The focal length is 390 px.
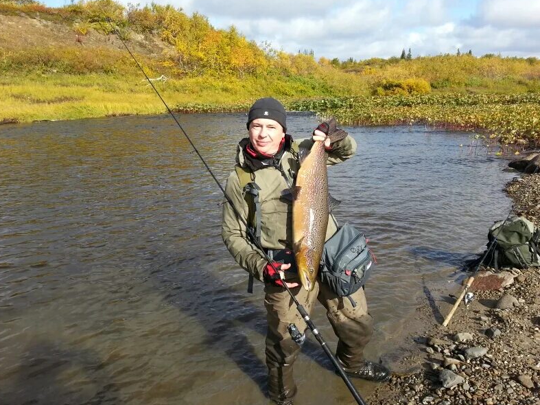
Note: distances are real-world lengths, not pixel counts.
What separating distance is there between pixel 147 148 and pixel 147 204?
29.4 ft

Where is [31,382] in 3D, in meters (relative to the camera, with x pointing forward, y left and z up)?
(4.14, 2.51, -1.88)

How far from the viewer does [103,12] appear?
53.6 metres

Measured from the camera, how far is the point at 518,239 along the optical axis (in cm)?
556

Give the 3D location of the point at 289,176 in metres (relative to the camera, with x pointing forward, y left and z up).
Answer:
(3.15, -0.16, 0.21)

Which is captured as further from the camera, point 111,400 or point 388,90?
point 388,90

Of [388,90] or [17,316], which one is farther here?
[388,90]

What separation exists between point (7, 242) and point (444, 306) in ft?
25.6

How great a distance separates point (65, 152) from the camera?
17.4m

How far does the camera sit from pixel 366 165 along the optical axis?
14.7 meters

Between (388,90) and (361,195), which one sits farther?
(388,90)

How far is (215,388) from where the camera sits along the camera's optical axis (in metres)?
4.00

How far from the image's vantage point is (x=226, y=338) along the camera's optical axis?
4.82 m

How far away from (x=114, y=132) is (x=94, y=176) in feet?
39.5

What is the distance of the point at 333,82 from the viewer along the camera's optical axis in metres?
60.4

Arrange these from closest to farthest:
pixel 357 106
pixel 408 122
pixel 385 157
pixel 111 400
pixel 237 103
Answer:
pixel 111 400, pixel 385 157, pixel 408 122, pixel 357 106, pixel 237 103

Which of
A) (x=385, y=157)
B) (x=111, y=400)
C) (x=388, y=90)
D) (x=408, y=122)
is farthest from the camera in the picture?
(x=388, y=90)

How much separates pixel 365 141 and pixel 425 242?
14.1 m

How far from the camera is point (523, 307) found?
4.63 metres

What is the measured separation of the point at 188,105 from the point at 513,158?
1265 inches

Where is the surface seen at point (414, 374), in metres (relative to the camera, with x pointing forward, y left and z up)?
(3.83, -1.41, -1.68)

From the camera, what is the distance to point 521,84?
56.2 metres

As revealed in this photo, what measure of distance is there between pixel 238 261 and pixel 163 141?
1834 centimetres
